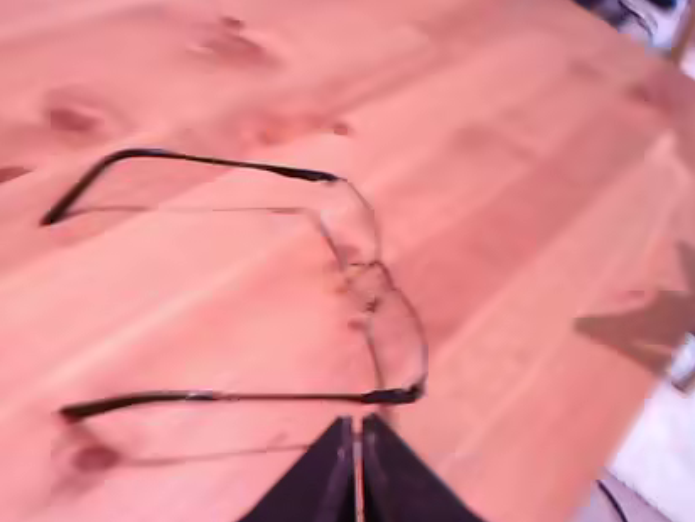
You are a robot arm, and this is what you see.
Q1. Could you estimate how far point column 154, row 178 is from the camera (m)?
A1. ~0.367 meters.

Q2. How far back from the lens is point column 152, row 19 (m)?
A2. ~0.461 meters.

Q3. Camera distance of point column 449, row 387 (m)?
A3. ~0.335 meters.

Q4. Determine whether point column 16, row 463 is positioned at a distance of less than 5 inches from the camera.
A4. Nope.

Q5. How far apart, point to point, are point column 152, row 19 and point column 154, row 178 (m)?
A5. ~0.143 meters.

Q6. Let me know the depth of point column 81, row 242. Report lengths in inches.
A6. ~12.8 inches.

